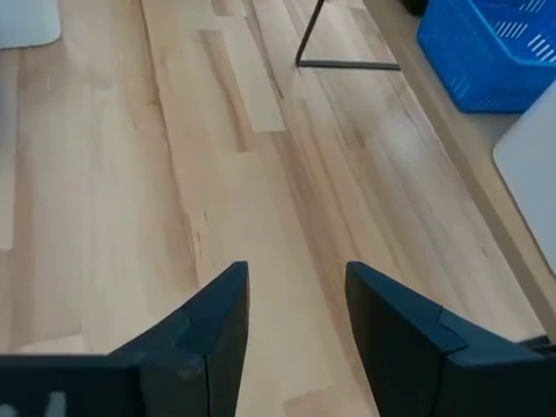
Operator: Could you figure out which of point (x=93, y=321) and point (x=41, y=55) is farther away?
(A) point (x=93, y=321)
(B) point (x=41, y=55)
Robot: B
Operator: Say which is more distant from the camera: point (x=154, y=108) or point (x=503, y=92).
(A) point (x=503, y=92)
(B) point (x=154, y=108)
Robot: B
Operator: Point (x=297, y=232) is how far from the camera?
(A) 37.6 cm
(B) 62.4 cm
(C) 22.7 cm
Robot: A
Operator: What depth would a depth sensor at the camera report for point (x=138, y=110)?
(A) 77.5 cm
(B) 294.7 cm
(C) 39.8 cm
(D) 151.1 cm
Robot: C
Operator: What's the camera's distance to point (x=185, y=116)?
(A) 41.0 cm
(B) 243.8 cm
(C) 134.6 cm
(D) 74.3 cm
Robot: A
